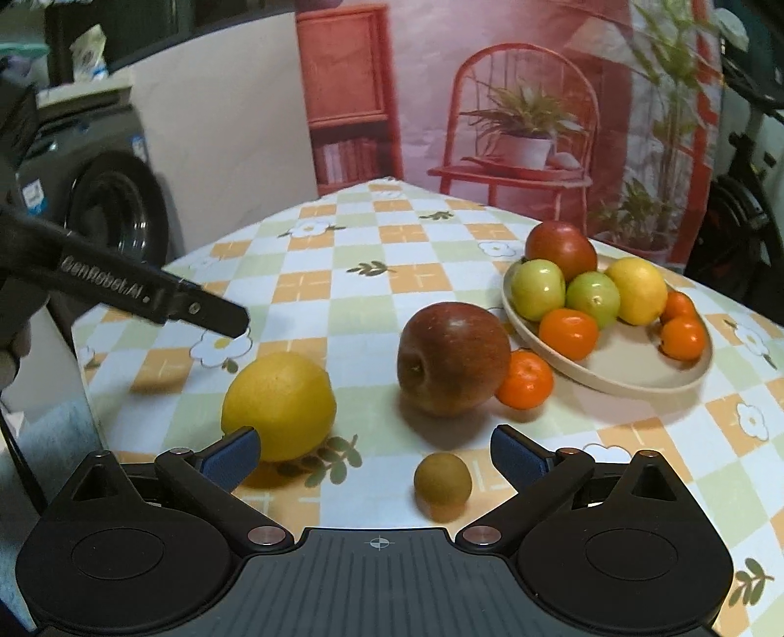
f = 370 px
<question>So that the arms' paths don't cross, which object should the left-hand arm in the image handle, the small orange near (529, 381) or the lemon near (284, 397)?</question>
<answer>the lemon</answer>
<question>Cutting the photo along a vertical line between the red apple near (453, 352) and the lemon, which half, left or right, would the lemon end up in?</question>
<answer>left</answer>
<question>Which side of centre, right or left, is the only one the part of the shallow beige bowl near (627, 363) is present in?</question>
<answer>right</answer>
